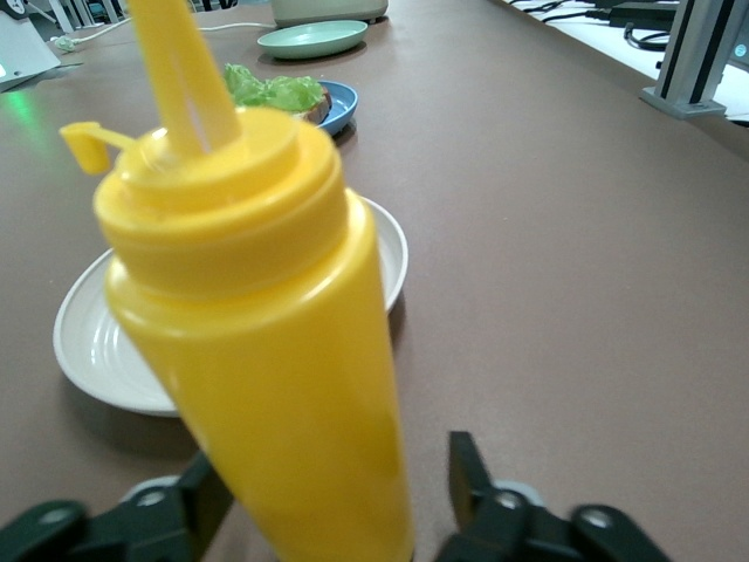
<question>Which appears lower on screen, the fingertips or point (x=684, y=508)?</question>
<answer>Point (x=684, y=508)</answer>
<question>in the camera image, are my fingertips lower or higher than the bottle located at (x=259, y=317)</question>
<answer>Lower</answer>
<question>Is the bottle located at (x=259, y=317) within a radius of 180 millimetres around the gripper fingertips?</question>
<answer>Yes</answer>
